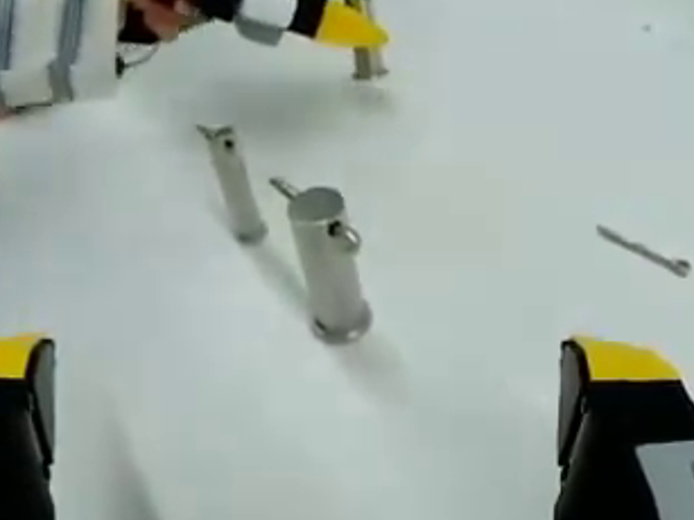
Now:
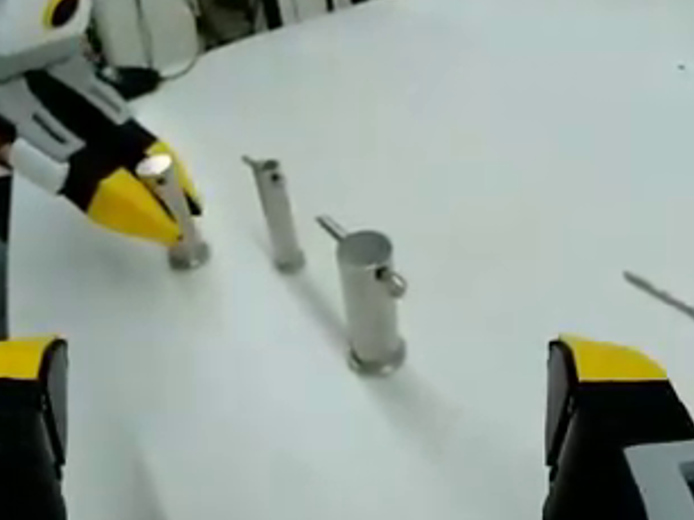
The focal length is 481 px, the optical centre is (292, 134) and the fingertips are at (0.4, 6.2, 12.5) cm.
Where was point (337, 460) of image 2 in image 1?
[306, 430]
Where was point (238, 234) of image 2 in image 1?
[195, 205]
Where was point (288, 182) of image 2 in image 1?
[243, 148]
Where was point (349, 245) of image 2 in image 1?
[300, 202]
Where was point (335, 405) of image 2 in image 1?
[303, 374]
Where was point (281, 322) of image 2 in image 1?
[244, 292]
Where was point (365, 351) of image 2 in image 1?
[328, 317]
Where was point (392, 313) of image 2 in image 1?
[352, 274]
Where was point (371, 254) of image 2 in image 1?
[323, 209]
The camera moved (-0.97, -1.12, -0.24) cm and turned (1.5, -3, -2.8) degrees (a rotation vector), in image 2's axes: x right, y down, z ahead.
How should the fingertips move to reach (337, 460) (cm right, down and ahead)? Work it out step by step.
Same point in image 1: (306, 430)
Lens distortion: too large to triangulate
Depth by eye ≈ 14.7 cm
Right of the camera ≈ 1.7 cm
Down from the camera ≈ 12.0 cm
Offset = (right, down, depth) - fingertips = (1.7, 12.0, 14.7) - (0.4, 6.2, 12.5) = (1.3, 5.8, 2.2) cm
Would the fingertips close on that exact spot? no
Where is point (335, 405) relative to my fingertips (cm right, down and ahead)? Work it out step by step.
Same point in image 1: (303, 374)
Lens distortion: too large to triangulate
Depth by eye ≈ 16.8 cm
Right of the camera ≈ 1.7 cm
Down from the camera ≈ 10.7 cm
Offset = (right, down, depth) - fingertips = (1.7, 10.7, 16.8) - (0.4, 6.2, 12.5) = (1.3, 4.5, 4.3) cm
Would the fingertips close on that exact spot? no
